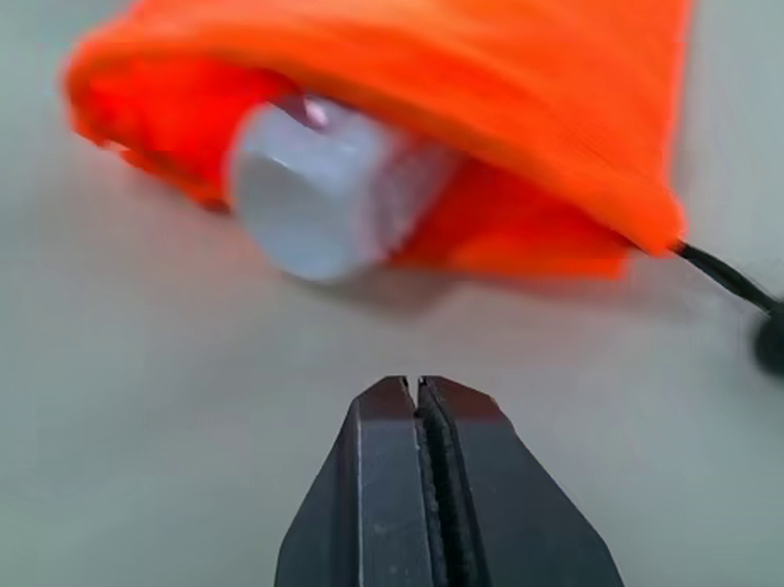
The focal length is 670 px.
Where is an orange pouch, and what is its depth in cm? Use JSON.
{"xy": [527, 51], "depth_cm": 14.0}
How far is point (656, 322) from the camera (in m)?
0.13
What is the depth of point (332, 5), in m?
0.13
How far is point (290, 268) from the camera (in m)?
0.14
